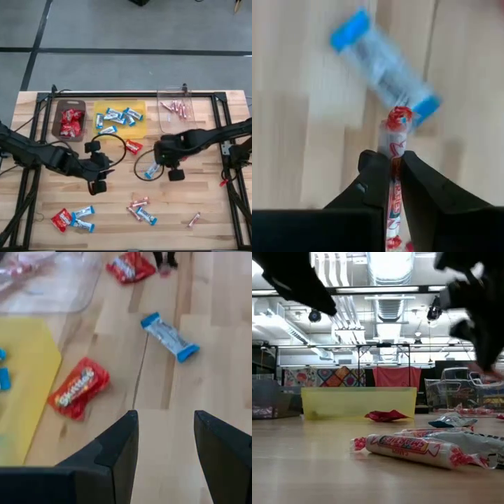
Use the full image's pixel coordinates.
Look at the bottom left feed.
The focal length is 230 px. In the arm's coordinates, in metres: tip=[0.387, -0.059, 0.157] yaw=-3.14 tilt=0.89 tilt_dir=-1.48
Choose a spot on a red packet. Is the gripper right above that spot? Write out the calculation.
Red packet: at (78, 386)
Spot straight below the gripper: (172, 472)
Offset right in the picture ~ -0.115 m
Offset up in the picture ~ 0.102 m
Picture right, in the arm's axes = (cos(yaw), sin(yaw)) = (cos(-3.14), sin(-3.14)) = (-1.000, -0.002)
Picture up, in the arm's axes = (-sin(yaw), cos(yaw)) = (0.002, -1.000)
Move = offset right * picture right + offset up * picture up = -0.115 * (-1.000, -0.002) + 0.102 * (0.002, -1.000) = (0.115, -0.102) m
Target = tip + move = (0.387, -0.059) + (0.115, -0.102) = (0.502, -0.161) m
Length of the move = sqrt(0.115**2 + (-0.102)**2) = 0.154 m
Lined up (within 0.02 m)? 0.154 >= 0.02, so no
